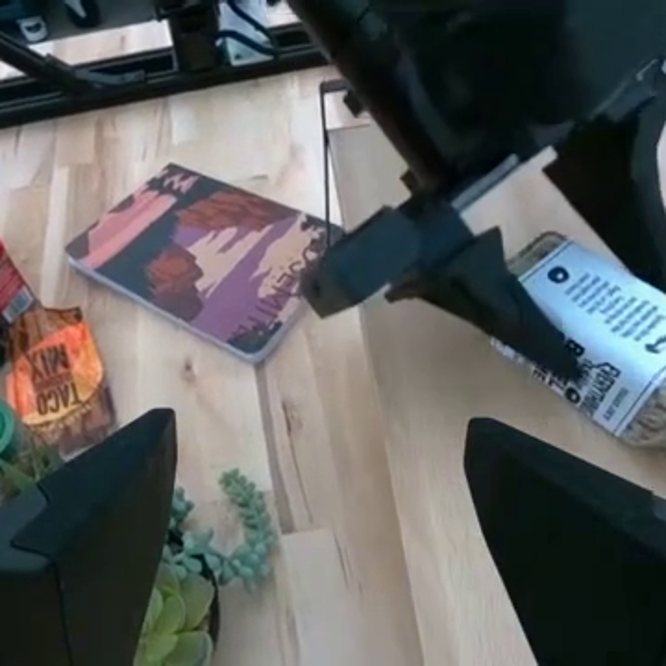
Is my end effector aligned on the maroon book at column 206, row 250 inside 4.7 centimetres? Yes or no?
no
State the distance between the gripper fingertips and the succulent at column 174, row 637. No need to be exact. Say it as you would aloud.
twenty-two centimetres
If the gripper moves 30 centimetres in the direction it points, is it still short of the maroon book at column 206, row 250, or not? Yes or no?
yes
